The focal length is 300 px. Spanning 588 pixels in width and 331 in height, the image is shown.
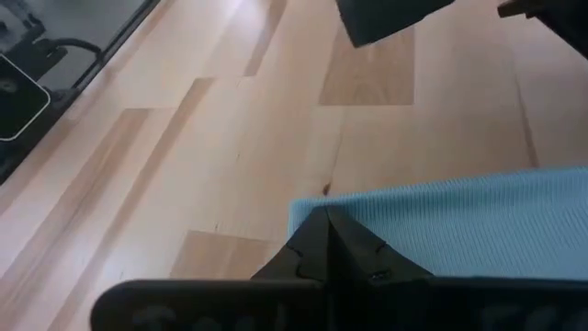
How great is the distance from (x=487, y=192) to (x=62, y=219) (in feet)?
0.601

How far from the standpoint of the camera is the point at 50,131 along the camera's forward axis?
0.188 meters

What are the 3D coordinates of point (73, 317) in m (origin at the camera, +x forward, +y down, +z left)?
(0.112, 0.057, 0.084)

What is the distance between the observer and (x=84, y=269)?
123 mm

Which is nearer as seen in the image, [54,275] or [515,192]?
[515,192]

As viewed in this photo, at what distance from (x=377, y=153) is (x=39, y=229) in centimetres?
16.2

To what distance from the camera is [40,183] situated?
16.1 centimetres

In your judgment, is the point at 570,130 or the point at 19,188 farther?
the point at 19,188

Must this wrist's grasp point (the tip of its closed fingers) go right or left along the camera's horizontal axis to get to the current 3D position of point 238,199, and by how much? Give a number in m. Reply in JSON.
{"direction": "left", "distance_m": 0.034}

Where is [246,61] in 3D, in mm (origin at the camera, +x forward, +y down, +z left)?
(180, -64, 30)

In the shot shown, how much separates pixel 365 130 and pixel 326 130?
1.7 centimetres

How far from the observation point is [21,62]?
0.599 ft

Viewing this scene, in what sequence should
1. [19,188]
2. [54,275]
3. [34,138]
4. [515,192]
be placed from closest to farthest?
[515,192]
[54,275]
[19,188]
[34,138]

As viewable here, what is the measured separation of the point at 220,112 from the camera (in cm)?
15.9

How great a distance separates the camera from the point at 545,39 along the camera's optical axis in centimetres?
13.4

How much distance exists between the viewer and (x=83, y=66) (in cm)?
22.6

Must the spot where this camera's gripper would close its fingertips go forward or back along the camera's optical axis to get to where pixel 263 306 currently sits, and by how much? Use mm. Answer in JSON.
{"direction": "back", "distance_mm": 74}

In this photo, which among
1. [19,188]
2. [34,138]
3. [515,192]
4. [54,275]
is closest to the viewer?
[515,192]

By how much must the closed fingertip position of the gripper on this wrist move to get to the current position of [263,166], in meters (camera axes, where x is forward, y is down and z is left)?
(0.022, -0.019, 0.025)

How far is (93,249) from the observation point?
0.420 feet

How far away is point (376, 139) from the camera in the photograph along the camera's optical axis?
0.126 meters

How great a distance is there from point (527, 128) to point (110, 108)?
218 mm

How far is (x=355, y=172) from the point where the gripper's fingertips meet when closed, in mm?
23

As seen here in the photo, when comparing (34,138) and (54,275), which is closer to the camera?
(54,275)

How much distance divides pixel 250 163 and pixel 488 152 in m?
0.095

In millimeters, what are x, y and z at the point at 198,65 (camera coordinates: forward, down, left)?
(189, -64, 62)

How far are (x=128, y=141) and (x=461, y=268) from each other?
167 mm
